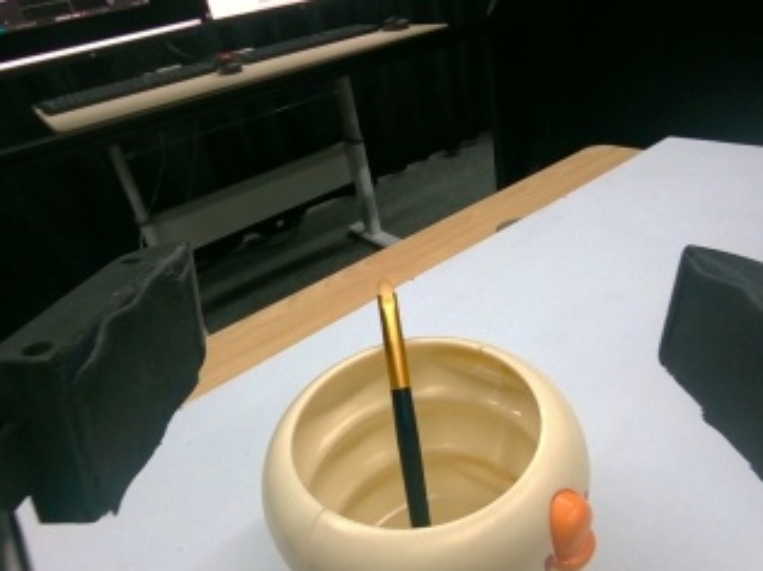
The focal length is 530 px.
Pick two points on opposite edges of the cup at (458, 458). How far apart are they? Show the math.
Real size ≈ 9.7 cm
Opposite edges: (267, 458), (587, 458)
Size in pixels = 587 − 267 = 320 px
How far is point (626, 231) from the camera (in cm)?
44.9
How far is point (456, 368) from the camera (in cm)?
20.4
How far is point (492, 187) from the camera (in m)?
2.265
